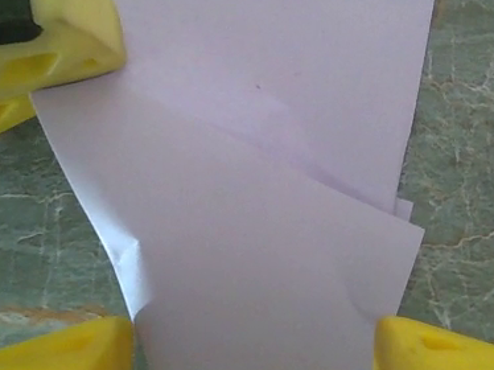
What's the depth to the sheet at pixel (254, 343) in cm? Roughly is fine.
11
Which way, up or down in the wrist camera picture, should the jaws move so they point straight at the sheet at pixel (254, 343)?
down
